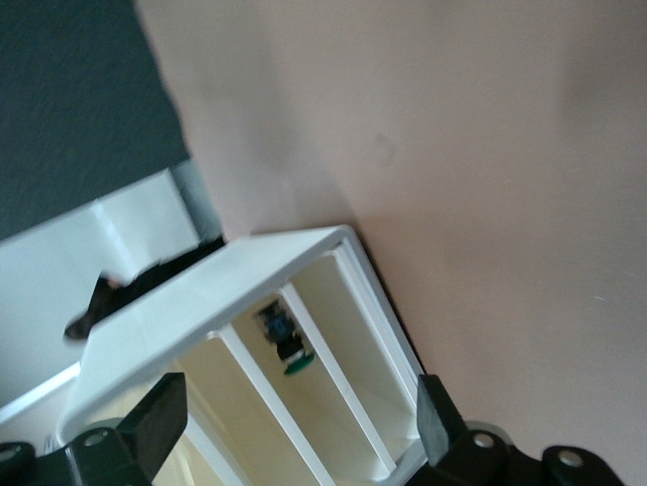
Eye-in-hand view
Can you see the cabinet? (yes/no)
Yes.
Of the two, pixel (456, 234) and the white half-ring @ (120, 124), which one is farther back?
White half-ring not found.
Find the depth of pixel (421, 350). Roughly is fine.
43 centimeters.
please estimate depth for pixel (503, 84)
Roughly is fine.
21 centimeters.
